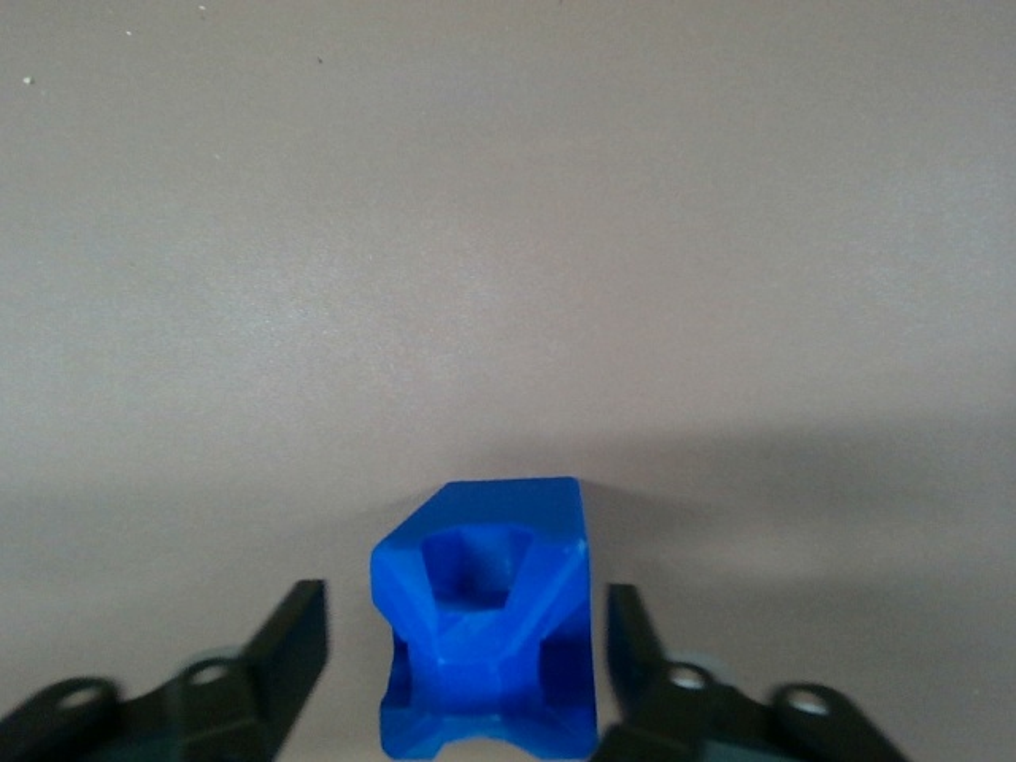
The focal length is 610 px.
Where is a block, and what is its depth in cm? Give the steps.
Location: (481, 575)
Endpoints: (392, 625), (589, 616)
Apparent size = sqrt((589 - 392)^2 + (625 - 616)^2) = 197 px
Actual size: about 4.0 cm
Depth = focal length * actual size / apparent size = 610 * 4.0 / 197 = 12.4 cm
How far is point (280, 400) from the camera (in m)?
0.210
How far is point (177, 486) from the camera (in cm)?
21.3
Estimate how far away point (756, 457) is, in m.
0.198
